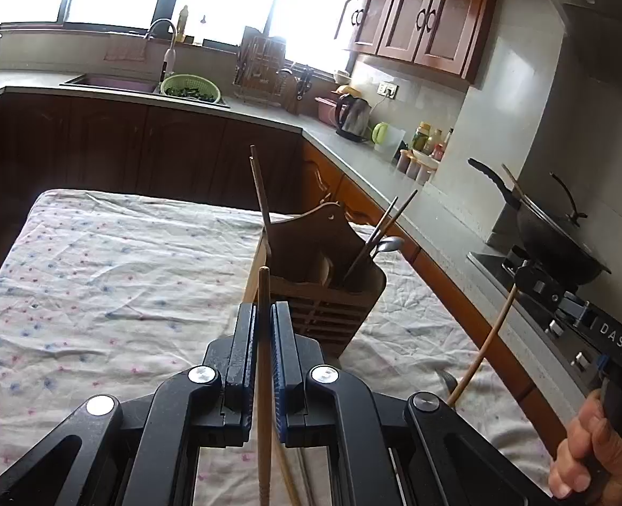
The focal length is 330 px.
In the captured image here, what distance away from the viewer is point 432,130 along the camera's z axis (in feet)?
4.74

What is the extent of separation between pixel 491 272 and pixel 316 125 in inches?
49.48

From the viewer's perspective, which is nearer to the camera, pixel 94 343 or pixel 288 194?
pixel 94 343

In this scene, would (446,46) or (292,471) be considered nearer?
(292,471)

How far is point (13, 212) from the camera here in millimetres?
1126

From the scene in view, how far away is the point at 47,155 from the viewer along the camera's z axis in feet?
3.53

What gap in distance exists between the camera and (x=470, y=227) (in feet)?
3.39

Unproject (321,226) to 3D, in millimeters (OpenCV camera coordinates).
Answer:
(13, -32, 395)

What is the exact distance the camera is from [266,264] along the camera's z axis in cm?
33.4

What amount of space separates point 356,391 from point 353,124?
1709mm

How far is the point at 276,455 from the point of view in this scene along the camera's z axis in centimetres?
29.0

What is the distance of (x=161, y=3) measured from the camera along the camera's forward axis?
4.635ft

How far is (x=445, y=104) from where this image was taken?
54.91 inches

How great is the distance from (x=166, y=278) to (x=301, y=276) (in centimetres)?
19.7

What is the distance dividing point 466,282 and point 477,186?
0.48m

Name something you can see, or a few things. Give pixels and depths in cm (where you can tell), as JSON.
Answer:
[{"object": "white flowered cloth", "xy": [105, 283], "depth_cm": 38.3}, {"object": "wok", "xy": [549, 229]}, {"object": "wooden chopstick", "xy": [264, 412]}, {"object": "wooden utensil holder", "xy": [319, 283], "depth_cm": 37.0}]

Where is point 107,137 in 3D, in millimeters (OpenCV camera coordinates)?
(-866, -495, 1166)
